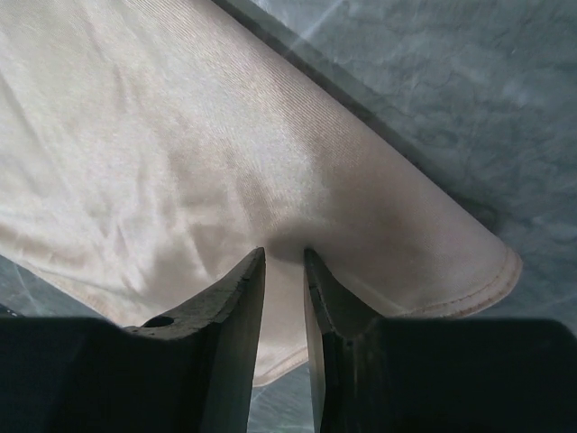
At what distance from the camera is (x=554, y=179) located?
0.322ft

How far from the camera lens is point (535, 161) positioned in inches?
3.82

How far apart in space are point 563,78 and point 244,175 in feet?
0.321

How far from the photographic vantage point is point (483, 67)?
87 mm

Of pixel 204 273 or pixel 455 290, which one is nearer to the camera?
pixel 455 290

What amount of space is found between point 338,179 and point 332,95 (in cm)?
2.8

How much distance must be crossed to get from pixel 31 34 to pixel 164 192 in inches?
2.84

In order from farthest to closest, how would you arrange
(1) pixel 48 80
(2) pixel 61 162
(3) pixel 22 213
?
(3) pixel 22 213 → (2) pixel 61 162 → (1) pixel 48 80

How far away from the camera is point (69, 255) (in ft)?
0.702

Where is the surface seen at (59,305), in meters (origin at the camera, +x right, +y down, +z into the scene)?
(-0.191, 0.074, 0.285)

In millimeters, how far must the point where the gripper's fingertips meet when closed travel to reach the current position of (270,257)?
10

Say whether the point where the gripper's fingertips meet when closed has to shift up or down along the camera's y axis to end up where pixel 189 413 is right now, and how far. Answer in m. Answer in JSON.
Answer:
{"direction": "down", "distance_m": 0.017}

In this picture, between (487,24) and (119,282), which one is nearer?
(487,24)

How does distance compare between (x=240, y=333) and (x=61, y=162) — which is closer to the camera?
(x=240, y=333)

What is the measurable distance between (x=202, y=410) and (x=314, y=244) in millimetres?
83

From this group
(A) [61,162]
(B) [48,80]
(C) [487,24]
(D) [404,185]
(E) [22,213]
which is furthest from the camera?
(E) [22,213]

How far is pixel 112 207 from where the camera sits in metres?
0.173

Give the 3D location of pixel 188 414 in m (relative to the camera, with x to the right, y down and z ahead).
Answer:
(-0.019, 0.035, 0.062)

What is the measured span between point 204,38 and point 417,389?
0.106 m

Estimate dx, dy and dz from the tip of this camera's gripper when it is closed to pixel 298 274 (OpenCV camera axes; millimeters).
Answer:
(7, 8, 9)

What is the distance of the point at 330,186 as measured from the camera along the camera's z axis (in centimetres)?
12.2

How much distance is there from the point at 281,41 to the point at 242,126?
0.102ft

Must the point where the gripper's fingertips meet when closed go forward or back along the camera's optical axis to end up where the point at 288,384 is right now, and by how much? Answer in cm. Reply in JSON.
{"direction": "forward", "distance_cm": 9.0}

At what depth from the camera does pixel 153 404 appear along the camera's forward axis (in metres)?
0.048

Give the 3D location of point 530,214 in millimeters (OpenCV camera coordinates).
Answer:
(72, 0, 107)

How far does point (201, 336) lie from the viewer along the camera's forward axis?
0.203ft

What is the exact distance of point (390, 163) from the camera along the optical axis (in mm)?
110
